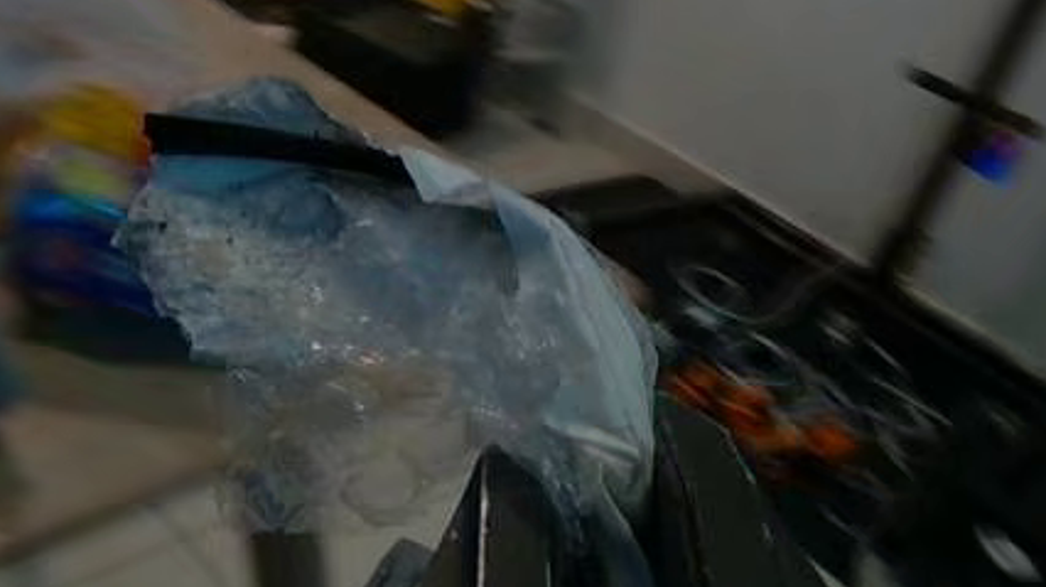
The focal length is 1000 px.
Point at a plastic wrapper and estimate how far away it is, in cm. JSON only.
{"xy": [399, 330], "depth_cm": 11.5}
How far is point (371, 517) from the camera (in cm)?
11.9
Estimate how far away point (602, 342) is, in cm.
10.1
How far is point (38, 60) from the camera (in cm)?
40.1
